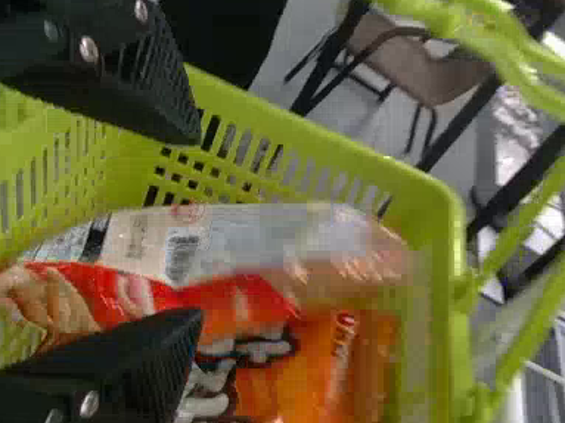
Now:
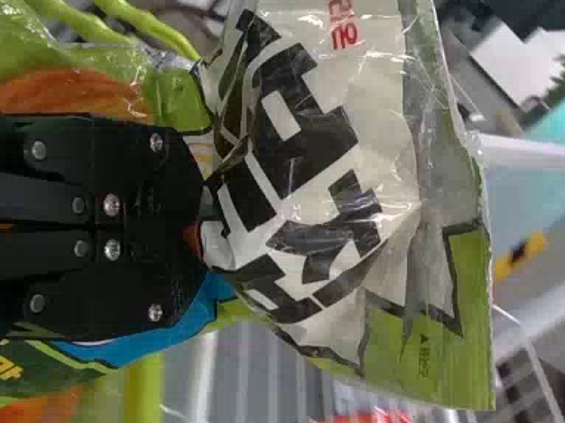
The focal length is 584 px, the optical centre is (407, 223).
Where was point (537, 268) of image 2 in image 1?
out of view
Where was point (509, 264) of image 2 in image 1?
out of view
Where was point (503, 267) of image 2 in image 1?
out of view
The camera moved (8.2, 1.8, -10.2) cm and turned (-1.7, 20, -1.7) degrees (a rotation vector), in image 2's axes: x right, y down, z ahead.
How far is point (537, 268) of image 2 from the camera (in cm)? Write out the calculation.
Match in image 1: out of view, so can't triangulate
Depth ≈ 201.7 cm
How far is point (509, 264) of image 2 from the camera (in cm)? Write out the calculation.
Match in image 1: out of view, so can't triangulate
Depth ≈ 214.2 cm
